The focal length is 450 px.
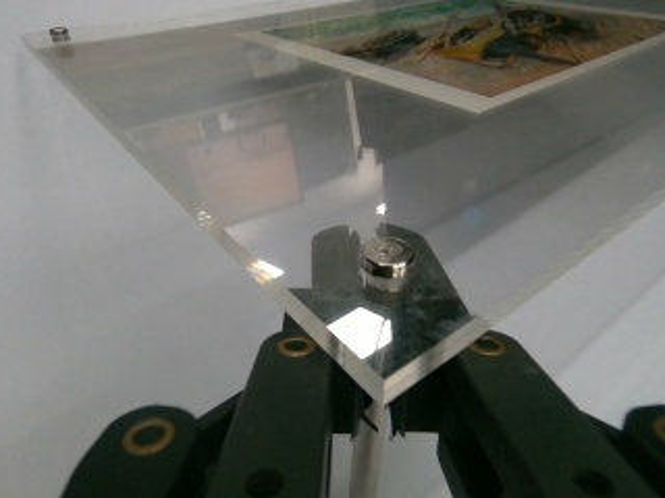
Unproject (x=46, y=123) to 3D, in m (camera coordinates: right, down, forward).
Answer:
(-0.116, -0.051, 0.176)

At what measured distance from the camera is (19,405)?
4.31 inches

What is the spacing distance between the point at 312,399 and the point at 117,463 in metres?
0.03

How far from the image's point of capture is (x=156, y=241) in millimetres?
149

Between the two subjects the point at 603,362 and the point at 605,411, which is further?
the point at 603,362

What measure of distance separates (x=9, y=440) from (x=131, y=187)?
0.09 metres

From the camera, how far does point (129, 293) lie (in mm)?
135

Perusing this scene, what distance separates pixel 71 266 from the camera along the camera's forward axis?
0.450 ft

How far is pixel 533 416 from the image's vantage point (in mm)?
58

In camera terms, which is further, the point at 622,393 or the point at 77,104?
the point at 77,104

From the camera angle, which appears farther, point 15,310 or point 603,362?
point 603,362

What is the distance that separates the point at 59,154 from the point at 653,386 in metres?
0.22

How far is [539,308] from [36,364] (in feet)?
0.51

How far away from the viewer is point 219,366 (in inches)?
4.93

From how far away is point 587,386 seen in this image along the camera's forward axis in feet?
0.46

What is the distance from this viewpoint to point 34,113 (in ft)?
0.59

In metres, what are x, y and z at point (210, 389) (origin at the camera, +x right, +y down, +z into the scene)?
(-0.033, 0.038, 0.120)
